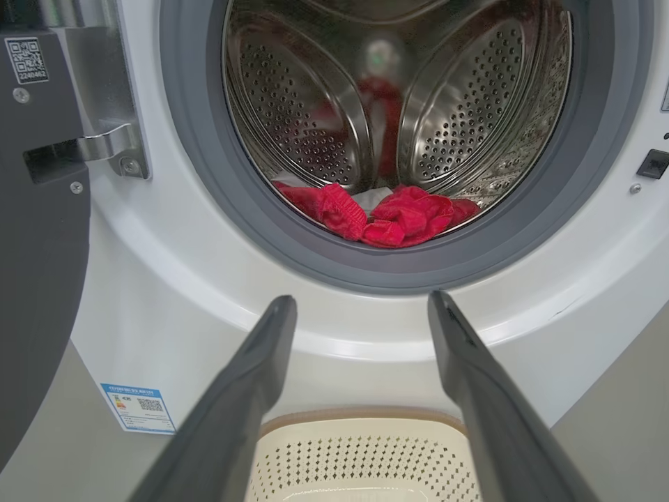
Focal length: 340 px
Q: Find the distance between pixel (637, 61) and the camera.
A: Approx. 7.6 inches.
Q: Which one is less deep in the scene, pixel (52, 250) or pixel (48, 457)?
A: Pixel (52, 250).
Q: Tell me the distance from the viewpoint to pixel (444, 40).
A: Approx. 17.5 inches.
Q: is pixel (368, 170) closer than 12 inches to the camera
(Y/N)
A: N.
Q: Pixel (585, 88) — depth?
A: Approx. 8.8 inches.
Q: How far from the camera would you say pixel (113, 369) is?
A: Approx. 14.7 inches.
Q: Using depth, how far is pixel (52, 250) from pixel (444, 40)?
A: Approx. 19.2 inches.
